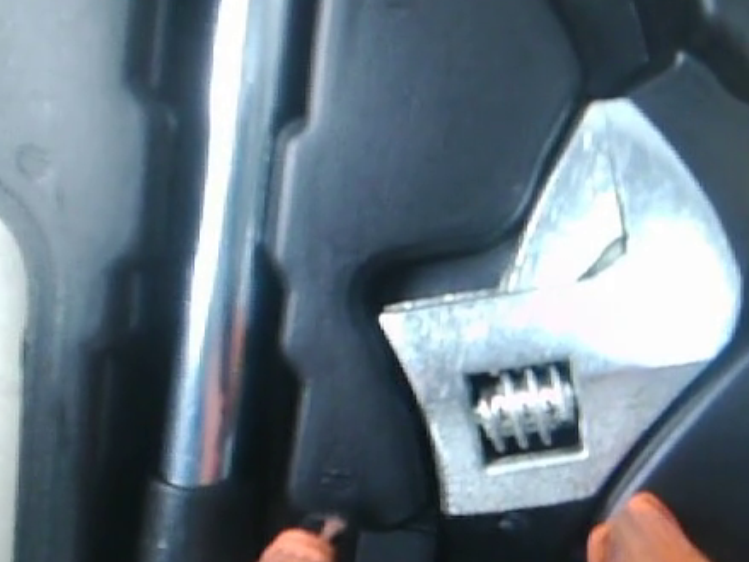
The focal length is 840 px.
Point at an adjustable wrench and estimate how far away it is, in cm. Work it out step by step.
Pixel: (577, 368)
Endpoints: (436, 454), (701, 190)
Span in pixels = sqrt((701 - 436)^2 + (454 - 190)^2) = 374 px
Real span ≈ 4.6 cm
Distance from the camera = focal length * real span / span in pixels = 840 * 4.6 / 374 = 10.3 cm
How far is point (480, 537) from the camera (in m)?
0.111
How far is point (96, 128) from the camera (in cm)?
9.4
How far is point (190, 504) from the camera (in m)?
0.105
